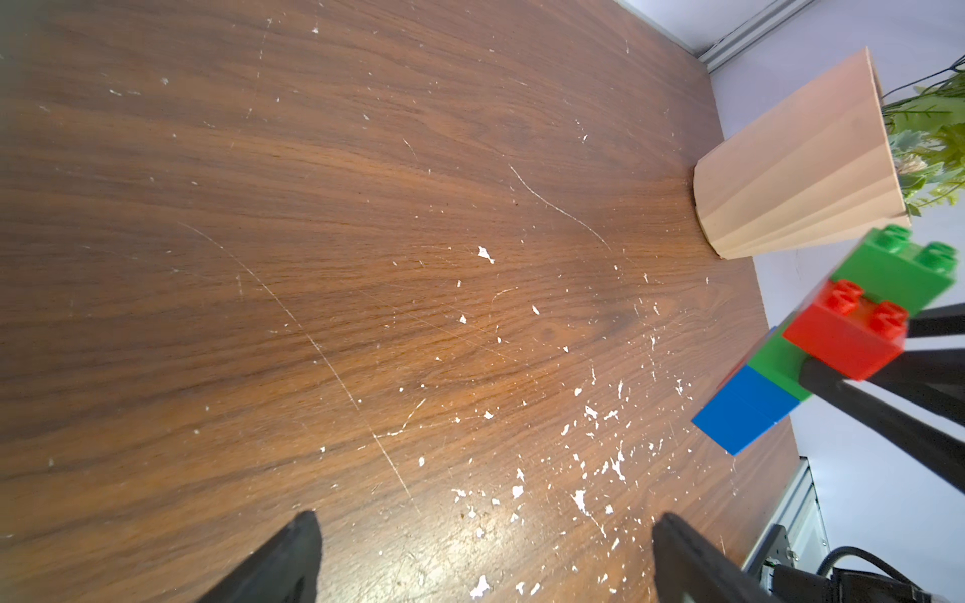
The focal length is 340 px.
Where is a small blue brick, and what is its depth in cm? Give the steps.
Position in the image: (749, 407)
Opposite edges: (716, 442), (772, 382)
Size in pixels = sqrt((772 - 716)^2 + (442 - 382)^2) = 82 px
True size: about 5.5 cm
Distance = focal length * true size / size in pixels = 340 * 5.5 / 82 = 22.8 cm
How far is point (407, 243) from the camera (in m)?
0.23
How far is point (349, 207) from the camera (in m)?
0.21
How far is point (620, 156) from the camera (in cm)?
39.7
